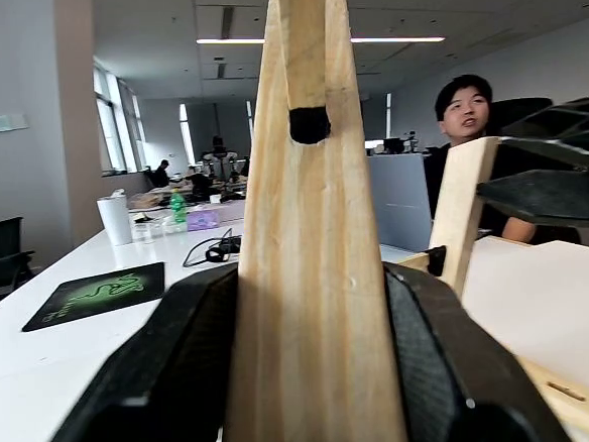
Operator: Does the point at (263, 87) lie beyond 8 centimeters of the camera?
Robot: yes
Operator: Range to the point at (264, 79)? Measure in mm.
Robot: approx. 115 millimeters
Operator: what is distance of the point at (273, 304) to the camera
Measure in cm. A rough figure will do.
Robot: approx. 8 centimeters
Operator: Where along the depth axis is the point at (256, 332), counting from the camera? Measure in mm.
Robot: approx. 75 millimeters
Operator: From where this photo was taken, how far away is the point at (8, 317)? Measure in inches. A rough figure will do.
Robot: approx. 24 inches
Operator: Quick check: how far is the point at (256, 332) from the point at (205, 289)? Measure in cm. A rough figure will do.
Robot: approx. 2 centimeters
